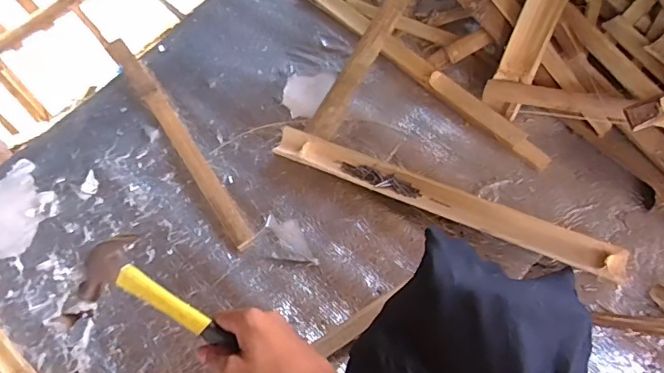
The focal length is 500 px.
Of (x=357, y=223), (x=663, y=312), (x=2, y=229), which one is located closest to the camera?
(x=663, y=312)

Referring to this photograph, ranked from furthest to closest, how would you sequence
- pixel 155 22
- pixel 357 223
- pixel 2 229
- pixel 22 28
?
pixel 155 22, pixel 22 28, pixel 2 229, pixel 357 223

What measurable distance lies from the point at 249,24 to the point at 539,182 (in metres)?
0.59

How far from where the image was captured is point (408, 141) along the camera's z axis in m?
0.76

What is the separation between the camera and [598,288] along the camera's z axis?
60.3 centimetres

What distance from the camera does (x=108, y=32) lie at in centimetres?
161.2

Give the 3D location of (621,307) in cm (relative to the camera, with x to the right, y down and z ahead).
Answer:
(35.9, 15.0, 59.6)

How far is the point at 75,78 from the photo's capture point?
163.4 centimetres

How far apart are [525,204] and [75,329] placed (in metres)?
0.64

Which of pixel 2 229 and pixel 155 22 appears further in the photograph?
pixel 155 22

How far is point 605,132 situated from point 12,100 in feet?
5.09

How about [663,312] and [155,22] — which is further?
[155,22]

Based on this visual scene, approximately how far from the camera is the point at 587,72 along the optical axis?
737 mm

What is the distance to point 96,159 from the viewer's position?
842 millimetres

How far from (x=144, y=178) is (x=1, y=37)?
822mm

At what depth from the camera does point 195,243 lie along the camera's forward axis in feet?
2.44

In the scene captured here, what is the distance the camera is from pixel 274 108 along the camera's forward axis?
834 mm

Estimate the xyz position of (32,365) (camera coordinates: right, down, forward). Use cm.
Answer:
(-39.3, 23.6, 67.7)

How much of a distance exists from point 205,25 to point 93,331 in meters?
0.58

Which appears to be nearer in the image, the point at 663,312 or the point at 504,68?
the point at 663,312

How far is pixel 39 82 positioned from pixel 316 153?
119.6 cm

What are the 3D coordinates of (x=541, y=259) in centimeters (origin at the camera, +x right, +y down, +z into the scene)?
(27.5, 9.6, 63.9)

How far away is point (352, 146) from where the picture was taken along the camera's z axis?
78.6 cm
